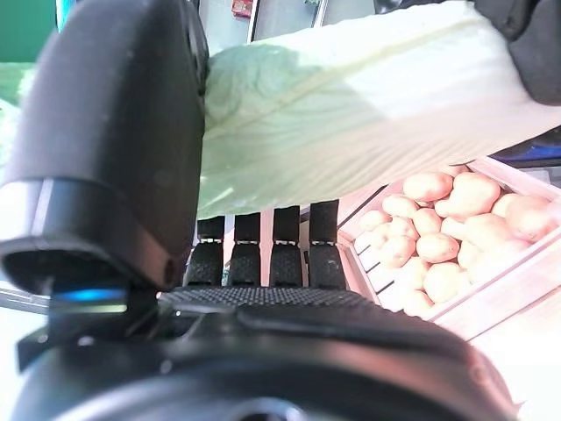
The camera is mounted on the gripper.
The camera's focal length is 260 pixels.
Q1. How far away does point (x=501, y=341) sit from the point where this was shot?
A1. 37.8 cm

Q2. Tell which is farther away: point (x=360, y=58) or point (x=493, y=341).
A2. Point (x=493, y=341)

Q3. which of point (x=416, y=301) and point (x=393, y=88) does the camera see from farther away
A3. Point (x=416, y=301)

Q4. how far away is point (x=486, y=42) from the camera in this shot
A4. 9.1 cm

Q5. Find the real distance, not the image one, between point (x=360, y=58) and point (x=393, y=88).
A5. 1.6 cm

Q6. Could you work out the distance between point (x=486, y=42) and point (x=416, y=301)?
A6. 48.8 cm

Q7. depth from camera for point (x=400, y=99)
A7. 9.8 cm

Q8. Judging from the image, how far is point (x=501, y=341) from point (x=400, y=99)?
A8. 47.5 cm

